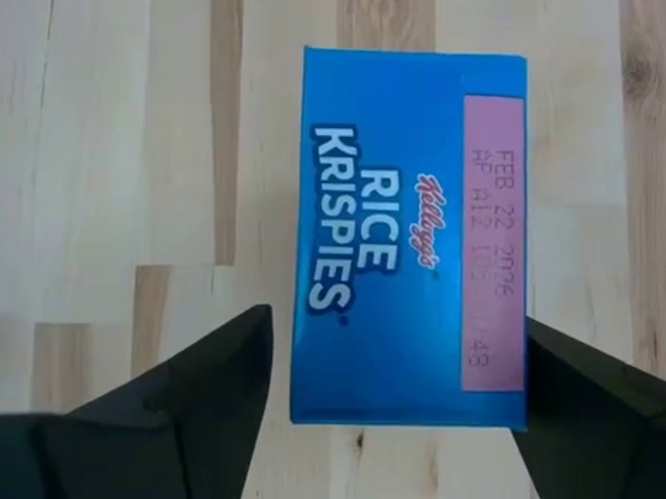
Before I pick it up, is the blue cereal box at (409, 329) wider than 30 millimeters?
Yes
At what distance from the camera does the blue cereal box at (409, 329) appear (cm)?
8.1 centimeters
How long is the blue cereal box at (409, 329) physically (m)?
0.069 meters
